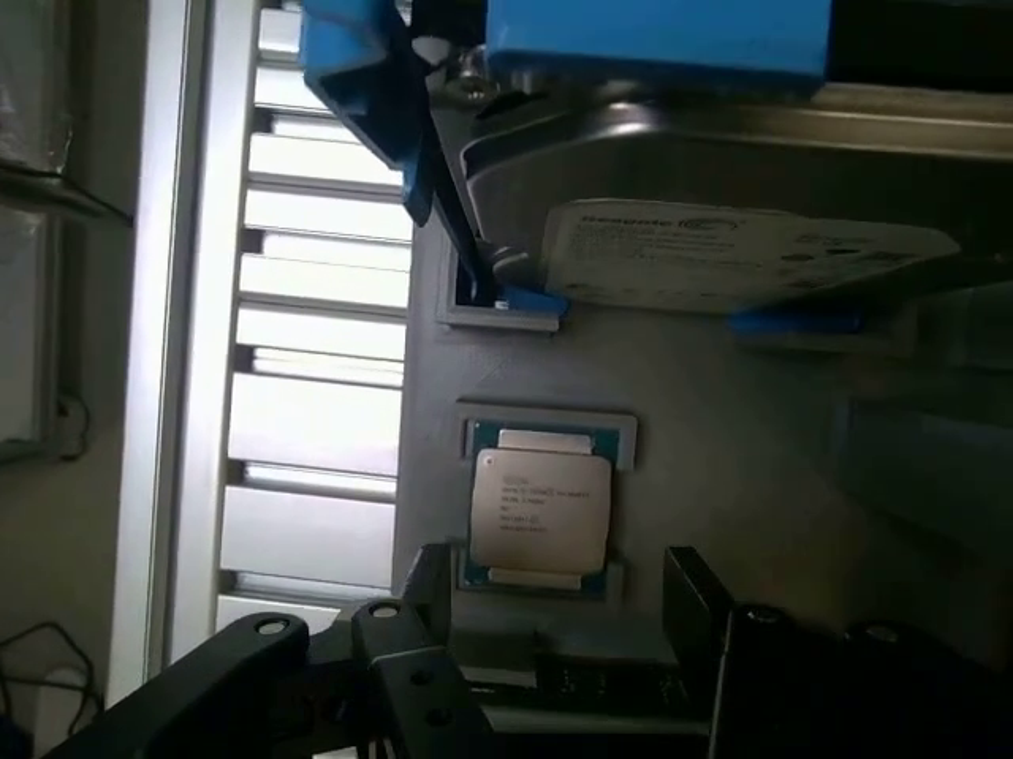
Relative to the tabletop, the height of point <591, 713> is 0.03 m.
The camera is 0.21 m above the tabletop.
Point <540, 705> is 0.03 m above the tabletop.
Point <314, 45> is 0.16 m above the tabletop.
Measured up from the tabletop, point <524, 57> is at 0.16 m.
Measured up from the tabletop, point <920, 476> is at 0.04 m.
